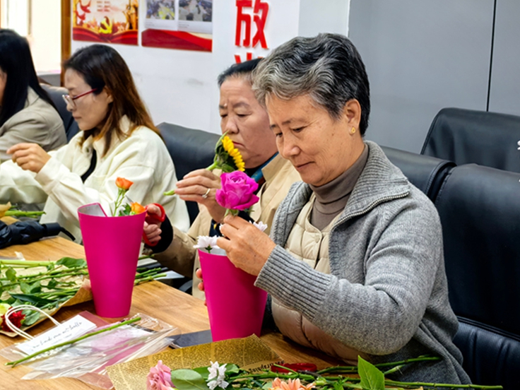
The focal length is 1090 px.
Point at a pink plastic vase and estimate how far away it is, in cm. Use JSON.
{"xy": [110, 257], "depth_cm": 212.9}
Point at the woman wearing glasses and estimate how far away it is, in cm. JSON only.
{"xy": [95, 149], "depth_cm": 323.3}
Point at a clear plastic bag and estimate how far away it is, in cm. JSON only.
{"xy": [98, 351], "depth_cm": 205.8}
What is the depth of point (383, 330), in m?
1.918
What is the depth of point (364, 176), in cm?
210.4
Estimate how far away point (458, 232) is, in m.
2.454
